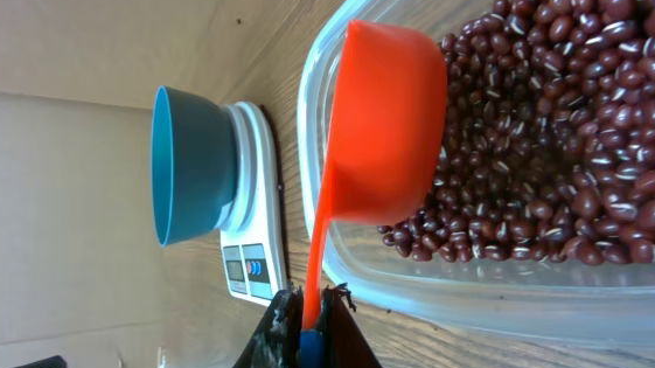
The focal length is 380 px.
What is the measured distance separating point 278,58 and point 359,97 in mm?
320

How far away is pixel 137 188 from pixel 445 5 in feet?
3.521

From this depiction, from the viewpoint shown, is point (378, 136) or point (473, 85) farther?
point (473, 85)

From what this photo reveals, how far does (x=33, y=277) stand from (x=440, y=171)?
1.133m

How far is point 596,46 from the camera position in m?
0.111

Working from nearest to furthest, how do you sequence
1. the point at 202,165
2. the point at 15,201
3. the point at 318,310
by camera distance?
the point at 318,310, the point at 202,165, the point at 15,201

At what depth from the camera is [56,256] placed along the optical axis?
3.161 ft

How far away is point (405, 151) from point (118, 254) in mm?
1146

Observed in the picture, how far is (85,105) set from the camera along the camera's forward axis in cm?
99.6

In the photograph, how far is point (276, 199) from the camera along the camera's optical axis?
0.369m

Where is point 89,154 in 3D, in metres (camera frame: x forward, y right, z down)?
(1.005, -0.648, -0.079)

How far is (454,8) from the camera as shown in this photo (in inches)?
7.64

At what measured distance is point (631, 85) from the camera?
0.347 feet

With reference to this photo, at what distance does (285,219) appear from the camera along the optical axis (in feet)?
1.215

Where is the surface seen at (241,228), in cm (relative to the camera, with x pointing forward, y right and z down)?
(40.8, -9.3, 4.8)

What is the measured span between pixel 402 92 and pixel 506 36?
0.227ft

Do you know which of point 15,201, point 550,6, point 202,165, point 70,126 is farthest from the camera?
point 70,126

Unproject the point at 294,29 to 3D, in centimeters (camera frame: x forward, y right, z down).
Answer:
(35.5, -3.1, -14.7)

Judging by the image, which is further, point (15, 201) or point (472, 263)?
point (15, 201)

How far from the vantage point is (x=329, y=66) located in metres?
0.170

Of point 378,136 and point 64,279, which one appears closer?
point 378,136

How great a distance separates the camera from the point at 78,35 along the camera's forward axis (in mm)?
666

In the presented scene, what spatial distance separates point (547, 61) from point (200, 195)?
28.7cm
